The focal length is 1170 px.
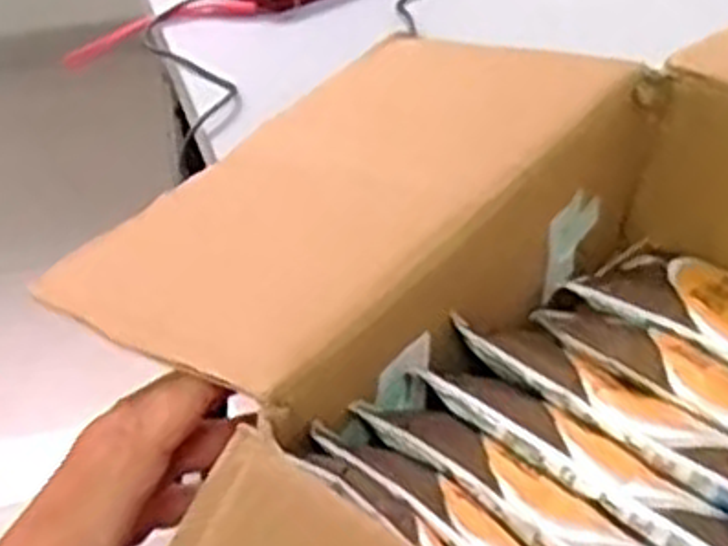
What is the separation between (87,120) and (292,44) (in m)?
1.06

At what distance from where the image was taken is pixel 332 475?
0.36 meters

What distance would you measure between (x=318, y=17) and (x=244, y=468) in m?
0.49

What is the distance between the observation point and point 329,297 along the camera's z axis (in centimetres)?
39.8

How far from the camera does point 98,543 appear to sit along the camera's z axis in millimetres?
368

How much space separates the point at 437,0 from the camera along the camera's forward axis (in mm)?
805

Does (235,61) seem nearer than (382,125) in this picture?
No

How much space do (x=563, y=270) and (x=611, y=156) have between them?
0.05 meters

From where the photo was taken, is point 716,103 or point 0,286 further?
point 0,286

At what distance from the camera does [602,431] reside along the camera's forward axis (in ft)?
1.35

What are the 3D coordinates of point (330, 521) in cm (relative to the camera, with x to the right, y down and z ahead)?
(-0.9, 6.9, 33.1)

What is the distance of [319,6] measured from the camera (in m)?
0.78

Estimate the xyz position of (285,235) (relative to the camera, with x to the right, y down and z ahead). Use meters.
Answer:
(-0.030, -0.014, 0.440)

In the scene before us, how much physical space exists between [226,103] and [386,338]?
0.31 meters

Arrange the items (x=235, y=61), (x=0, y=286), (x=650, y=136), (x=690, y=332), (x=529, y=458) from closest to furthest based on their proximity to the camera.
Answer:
(x=529, y=458), (x=690, y=332), (x=650, y=136), (x=235, y=61), (x=0, y=286)

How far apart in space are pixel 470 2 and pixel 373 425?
485 mm

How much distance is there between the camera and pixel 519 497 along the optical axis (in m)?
0.38

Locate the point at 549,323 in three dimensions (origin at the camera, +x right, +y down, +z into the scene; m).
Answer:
(0.071, 0.019, 0.461)

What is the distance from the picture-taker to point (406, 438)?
399mm

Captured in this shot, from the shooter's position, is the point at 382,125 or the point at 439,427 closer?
the point at 439,427

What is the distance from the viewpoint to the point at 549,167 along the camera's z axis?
46.9cm

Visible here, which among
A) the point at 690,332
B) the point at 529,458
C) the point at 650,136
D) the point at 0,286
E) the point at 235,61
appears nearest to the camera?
the point at 529,458

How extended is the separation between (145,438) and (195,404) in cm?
2.0
